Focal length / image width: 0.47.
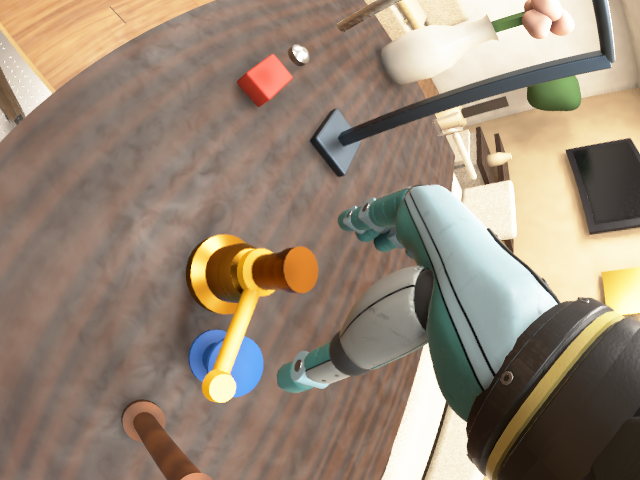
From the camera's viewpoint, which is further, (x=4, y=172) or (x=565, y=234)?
(x=565, y=234)

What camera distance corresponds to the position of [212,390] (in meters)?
0.248

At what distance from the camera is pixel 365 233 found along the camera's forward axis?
221 millimetres

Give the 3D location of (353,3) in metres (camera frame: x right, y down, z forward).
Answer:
(0.113, -0.797, 0.794)

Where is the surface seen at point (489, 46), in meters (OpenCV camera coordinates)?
(2.298, -2.623, 3.042)

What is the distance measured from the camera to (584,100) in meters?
2.784

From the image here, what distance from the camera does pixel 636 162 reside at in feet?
5.781

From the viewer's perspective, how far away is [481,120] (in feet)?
13.113

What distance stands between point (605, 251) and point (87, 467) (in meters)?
3.134

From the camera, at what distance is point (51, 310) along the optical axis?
0.223 meters

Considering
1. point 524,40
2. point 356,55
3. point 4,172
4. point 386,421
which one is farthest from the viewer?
point 524,40

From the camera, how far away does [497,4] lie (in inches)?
99.33

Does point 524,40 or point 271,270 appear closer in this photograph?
point 271,270

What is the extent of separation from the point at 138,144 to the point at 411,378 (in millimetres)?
805

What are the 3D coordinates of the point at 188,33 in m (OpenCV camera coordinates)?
(-0.210, -0.330, 0.370)

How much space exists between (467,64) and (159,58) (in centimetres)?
443.8

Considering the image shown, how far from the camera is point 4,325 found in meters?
0.177

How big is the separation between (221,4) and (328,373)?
0.605m

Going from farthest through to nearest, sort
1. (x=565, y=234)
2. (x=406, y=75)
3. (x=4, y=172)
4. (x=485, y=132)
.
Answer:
(x=485, y=132) → (x=565, y=234) → (x=406, y=75) → (x=4, y=172)

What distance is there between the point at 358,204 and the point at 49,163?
21.94 inches

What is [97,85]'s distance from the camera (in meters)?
0.272

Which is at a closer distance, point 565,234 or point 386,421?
point 386,421

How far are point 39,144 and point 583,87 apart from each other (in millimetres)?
5183
